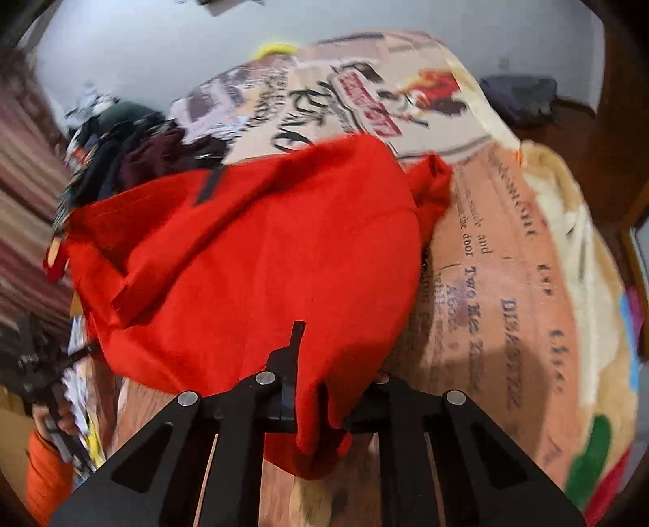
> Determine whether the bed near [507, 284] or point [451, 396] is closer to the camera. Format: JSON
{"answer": "point [451, 396]"}
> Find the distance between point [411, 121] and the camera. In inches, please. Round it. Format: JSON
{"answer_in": 11}
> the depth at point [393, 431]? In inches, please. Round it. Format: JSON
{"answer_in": 2}
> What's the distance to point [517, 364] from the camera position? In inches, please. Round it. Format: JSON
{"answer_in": 4}
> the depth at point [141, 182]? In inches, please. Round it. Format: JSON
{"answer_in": 10}
